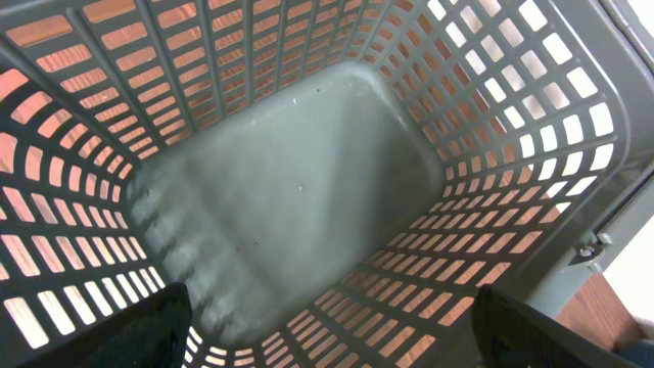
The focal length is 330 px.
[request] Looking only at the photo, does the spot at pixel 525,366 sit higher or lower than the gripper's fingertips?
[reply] lower
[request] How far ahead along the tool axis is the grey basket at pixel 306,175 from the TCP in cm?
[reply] 27
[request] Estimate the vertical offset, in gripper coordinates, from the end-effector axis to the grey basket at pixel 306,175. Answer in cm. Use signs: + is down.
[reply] 8
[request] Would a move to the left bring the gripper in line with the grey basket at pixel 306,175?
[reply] yes
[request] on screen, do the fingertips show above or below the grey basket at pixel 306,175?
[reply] below
